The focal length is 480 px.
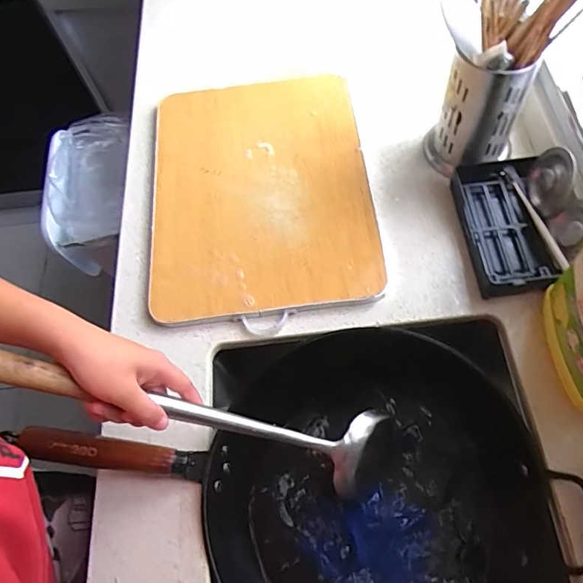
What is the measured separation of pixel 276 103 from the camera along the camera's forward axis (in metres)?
0.75

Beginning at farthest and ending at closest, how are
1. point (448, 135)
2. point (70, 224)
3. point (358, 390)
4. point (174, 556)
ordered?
point (70, 224)
point (448, 135)
point (358, 390)
point (174, 556)

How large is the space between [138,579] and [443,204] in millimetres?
565

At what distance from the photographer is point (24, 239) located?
1791 millimetres

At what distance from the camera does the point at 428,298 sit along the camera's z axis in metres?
0.59

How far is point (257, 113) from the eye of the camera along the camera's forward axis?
2.442 feet

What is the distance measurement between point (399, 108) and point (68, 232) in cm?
88.8

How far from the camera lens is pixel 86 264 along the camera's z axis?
0.85 metres

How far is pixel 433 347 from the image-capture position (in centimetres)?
53.4

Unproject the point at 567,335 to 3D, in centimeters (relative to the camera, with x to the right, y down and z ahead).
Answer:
(28.4, 4.6, 48.0)

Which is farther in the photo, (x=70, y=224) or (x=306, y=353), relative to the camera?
(x=70, y=224)

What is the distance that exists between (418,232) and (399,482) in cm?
31.5

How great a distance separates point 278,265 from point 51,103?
3.625ft

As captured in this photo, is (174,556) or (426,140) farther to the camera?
(426,140)

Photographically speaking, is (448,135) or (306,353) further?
(448,135)

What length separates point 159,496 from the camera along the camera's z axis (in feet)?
1.69

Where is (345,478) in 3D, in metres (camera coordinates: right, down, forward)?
(0.056, 0.190, 0.485)

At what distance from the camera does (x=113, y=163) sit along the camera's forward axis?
912mm

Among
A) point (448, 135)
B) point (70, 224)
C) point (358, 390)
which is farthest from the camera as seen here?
point (70, 224)

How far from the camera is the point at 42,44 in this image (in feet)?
3.95

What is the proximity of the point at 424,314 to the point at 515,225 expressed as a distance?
169mm

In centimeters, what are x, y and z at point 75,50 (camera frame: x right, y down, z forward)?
(-51.6, -58.0, 120.4)

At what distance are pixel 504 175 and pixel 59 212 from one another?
0.67m
